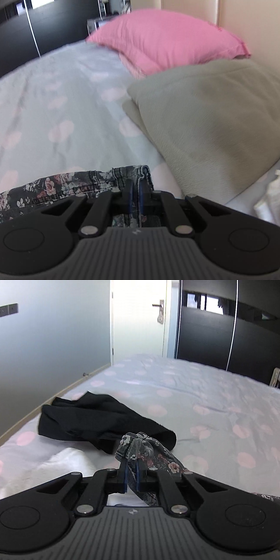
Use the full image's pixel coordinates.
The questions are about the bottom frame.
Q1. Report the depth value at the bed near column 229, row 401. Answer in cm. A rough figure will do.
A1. 67 centimeters

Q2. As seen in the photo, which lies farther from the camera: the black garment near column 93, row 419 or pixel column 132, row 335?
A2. pixel column 132, row 335

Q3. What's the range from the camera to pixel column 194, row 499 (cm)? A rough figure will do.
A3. 7 centimeters

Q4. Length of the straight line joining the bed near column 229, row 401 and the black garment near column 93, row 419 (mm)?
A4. 619 millimeters

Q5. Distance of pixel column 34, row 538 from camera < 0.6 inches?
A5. nope

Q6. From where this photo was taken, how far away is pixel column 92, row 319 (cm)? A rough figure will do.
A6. 164 centimeters

